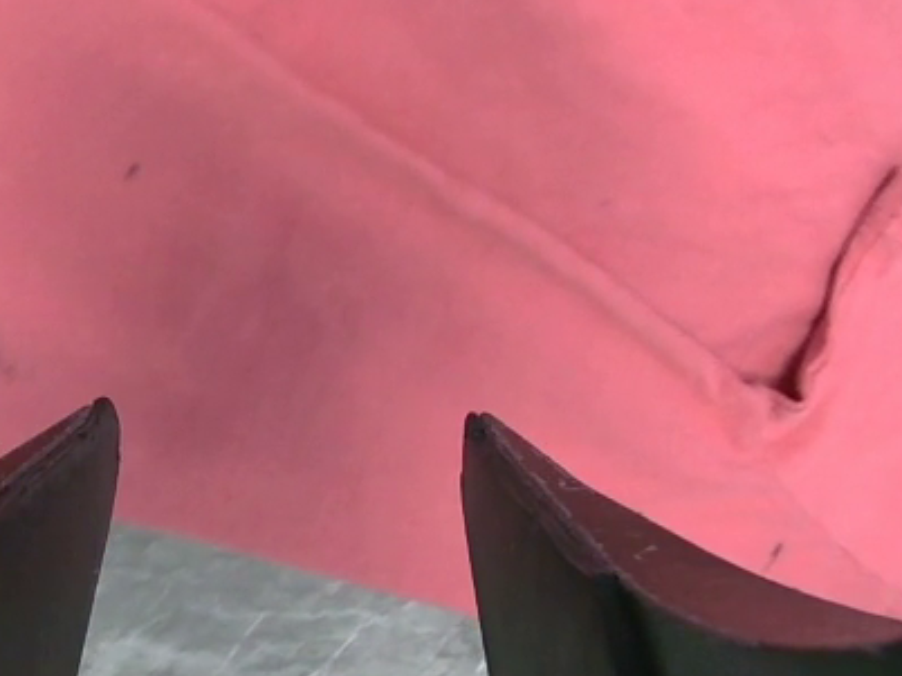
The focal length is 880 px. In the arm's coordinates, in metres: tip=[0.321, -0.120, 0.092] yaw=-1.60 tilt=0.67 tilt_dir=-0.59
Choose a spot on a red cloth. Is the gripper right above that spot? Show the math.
Red cloth: at (317, 117)
Going straight down, the gripper lands at: (175, 299)
Error right in the image ≈ 0.037 m
Error up in the image ≈ 0.043 m
Image right, in the arm's axes = (cos(yaw), sin(yaw)) = (cos(-1.60), sin(-1.60)) = (-0.029, -1.000)
Image up, in the arm's axes = (-sin(yaw), cos(yaw)) = (1.000, -0.029)
Move = error right × image right + error up × image up = 0.037 × (-0.029, -1.000) + 0.043 × (1.000, -0.029) = (0.042, -0.038) m
Target = tip + move = (0.321, -0.120) + (0.042, -0.038) = (0.363, -0.158) m
Distance to move = √(0.042² + (-0.038)²) = 0.057 m
Lined up (within 0.02 m)? 0.057 ≥ 0.02, so no
